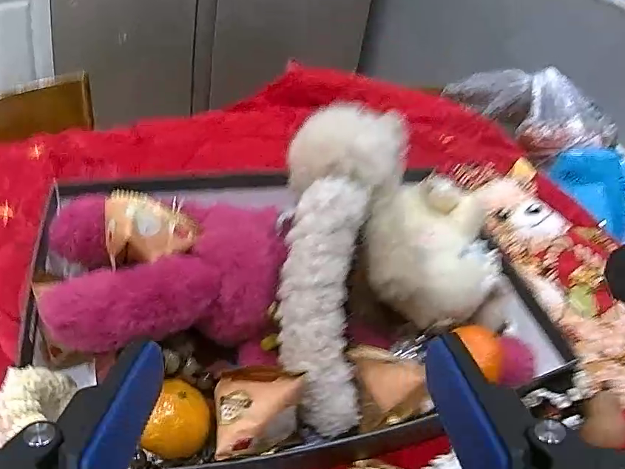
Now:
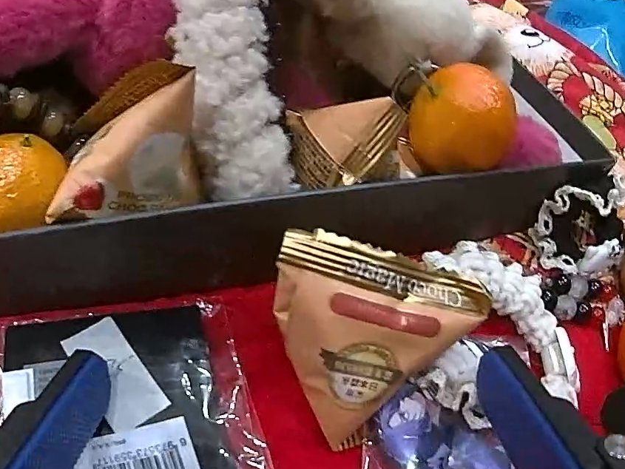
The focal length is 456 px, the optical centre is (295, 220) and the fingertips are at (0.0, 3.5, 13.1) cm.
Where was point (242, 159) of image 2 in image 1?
[328, 409]
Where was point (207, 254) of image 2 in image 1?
[305, 466]
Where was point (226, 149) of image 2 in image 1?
[318, 404]
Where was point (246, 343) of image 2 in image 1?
out of view
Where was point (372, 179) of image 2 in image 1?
[405, 419]
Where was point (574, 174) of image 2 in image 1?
[546, 379]
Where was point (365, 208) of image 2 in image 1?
[400, 435]
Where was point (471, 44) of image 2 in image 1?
[481, 298]
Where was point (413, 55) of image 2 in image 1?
[439, 316]
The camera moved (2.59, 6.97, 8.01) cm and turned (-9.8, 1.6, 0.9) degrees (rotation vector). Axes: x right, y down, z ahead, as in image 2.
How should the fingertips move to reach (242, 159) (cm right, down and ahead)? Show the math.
In image 1: (328, 409)
Lens distortion: too large to triangulate
Depth ≈ 12.9 cm
Right of the camera = (x - centre x) * depth / focal length = (242 - 295) * 12.9 / 456 = -1.5 cm
Down from the camera = (y - centre y) * depth / focal length = (159 - 220) * 12.9 / 456 = -1.7 cm
Offset = (right, down, depth) - fingertips = (-1.5, -1.7, 12.9) - (0.0, 3.5, 13.1) = (-1.5, -5.2, -0.2) cm
Would the fingertips close on that exact spot? no
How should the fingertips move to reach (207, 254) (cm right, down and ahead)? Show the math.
In image 1: (305, 466)
Lens distortion: too large to triangulate
Depth ≈ 12.5 cm
Right of the camera = (x - centre x) * depth / focal length = (207 - 295) * 12.5 / 456 = -2.4 cm
Down from the camera = (y - centre y) * depth / focal length = (254 - 220) * 12.5 / 456 = 0.9 cm
Offset = (right, down, depth) - fingertips = (-2.4, 0.9, 12.5) - (0.0, 3.5, 13.1) = (-2.4, -2.6, -0.6) cm
Would the fingertips close on that exact spot? no
